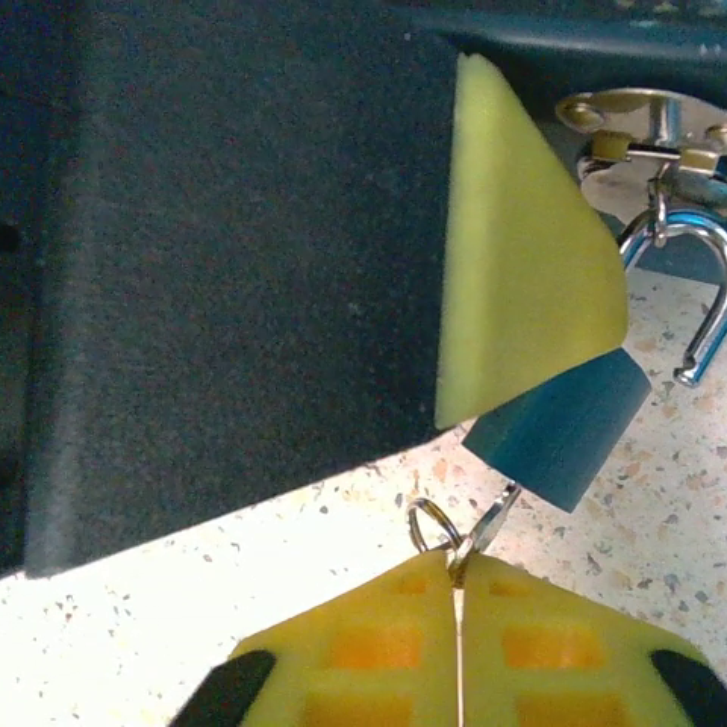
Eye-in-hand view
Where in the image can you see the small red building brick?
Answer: I don't see a small red building brick.
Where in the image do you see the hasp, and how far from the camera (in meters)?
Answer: (661,121), 0.065 metres
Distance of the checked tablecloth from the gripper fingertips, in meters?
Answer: I can't answer that: there isn't a checked tablecloth in the photo.
